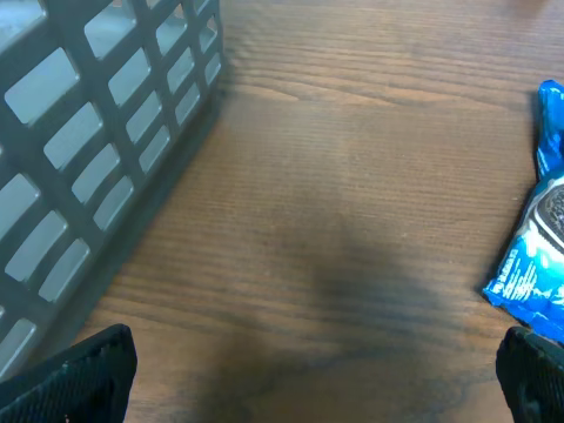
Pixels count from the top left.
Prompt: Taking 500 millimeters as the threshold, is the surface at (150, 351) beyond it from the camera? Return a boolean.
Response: False

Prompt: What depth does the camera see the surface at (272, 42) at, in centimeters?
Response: 34.1

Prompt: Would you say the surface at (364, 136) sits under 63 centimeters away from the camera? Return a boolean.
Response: True

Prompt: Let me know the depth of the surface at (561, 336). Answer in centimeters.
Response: 17.0

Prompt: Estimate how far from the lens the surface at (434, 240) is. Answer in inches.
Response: 8.7

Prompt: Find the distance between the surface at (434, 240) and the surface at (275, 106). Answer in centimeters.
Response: 15.5

